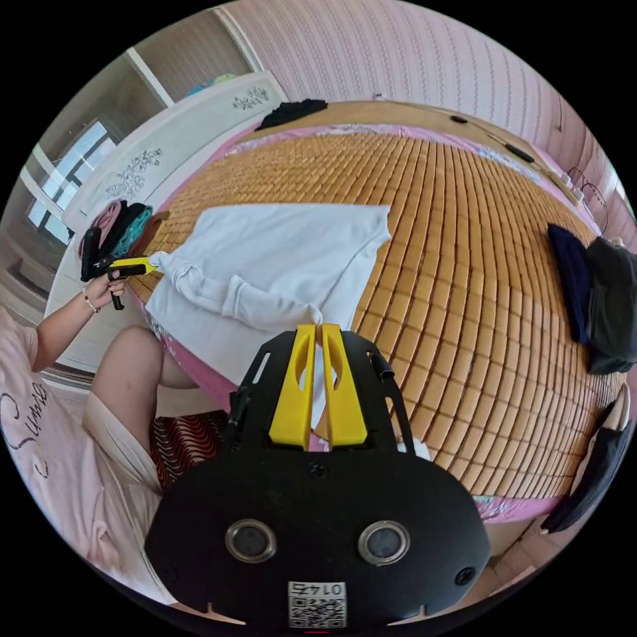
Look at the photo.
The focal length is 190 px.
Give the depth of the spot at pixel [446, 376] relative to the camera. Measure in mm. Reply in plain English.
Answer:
Along the camera's viewing axis, the spot at pixel [446, 376] is 165 mm out.
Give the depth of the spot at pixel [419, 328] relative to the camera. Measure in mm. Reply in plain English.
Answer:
Along the camera's viewing axis, the spot at pixel [419, 328] is 189 mm out.
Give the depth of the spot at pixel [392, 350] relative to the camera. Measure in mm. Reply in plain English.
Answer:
Along the camera's viewing axis, the spot at pixel [392, 350] is 189 mm out.
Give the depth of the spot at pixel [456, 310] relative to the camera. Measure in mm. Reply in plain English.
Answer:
Along the camera's viewing axis, the spot at pixel [456, 310] is 183 mm out.
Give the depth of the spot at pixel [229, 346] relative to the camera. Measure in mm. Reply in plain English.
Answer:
Along the camera's viewing axis, the spot at pixel [229, 346] is 233 mm out.
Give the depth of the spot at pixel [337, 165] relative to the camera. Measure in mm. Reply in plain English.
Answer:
Along the camera's viewing axis, the spot at pixel [337, 165] is 346 mm out.
